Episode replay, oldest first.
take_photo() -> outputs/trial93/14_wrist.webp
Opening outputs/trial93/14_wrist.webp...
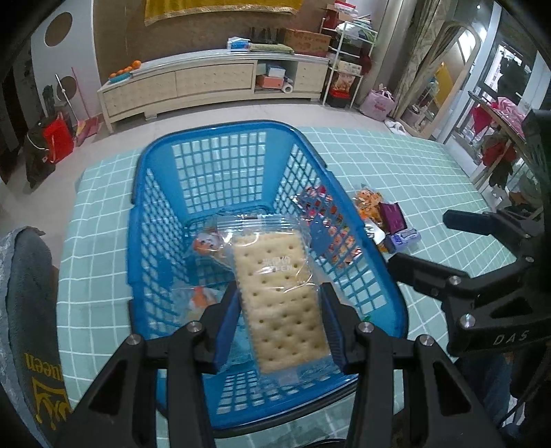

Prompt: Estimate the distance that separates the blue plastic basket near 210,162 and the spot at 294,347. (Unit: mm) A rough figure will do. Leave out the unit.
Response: 213

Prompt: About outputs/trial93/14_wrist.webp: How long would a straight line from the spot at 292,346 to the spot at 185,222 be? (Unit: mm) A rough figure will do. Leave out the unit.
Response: 235

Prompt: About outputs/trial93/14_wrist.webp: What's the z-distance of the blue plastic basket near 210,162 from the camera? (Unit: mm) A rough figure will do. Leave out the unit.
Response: 232

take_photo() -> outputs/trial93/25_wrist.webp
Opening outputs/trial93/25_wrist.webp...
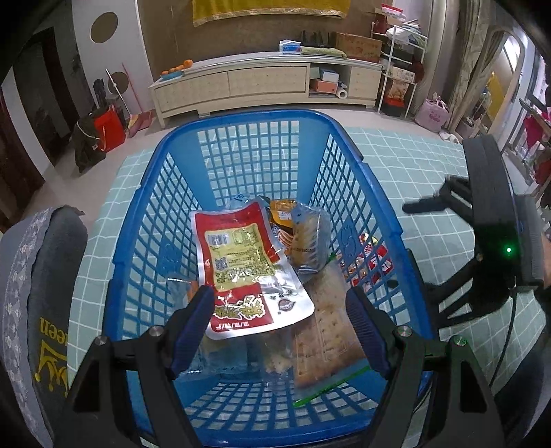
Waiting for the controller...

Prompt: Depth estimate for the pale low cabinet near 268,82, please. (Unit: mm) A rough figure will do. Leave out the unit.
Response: 1176

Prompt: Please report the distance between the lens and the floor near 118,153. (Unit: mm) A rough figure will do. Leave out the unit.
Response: 1225

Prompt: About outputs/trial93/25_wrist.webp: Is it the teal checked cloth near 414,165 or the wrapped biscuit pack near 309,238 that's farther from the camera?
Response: teal checked cloth

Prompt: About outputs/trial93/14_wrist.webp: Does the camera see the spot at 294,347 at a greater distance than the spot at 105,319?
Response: nope

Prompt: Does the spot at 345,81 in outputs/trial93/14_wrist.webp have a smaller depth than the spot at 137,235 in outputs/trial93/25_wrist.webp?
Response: nope

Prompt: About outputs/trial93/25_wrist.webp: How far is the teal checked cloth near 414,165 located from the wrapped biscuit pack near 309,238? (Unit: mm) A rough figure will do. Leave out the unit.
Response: 304

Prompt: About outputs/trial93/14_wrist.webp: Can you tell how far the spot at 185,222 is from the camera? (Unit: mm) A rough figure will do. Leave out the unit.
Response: 278

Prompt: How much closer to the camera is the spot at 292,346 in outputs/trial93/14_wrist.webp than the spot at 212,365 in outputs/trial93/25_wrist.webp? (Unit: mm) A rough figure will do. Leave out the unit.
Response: 20

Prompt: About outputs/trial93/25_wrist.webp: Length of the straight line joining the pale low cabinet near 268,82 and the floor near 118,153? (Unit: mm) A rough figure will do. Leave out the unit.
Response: 1256

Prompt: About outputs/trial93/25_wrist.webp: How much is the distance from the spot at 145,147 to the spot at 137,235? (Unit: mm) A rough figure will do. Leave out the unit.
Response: 1524

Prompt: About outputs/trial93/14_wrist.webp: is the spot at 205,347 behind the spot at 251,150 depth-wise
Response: nope

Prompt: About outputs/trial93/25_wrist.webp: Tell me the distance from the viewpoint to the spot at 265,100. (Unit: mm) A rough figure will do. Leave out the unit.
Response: 1278

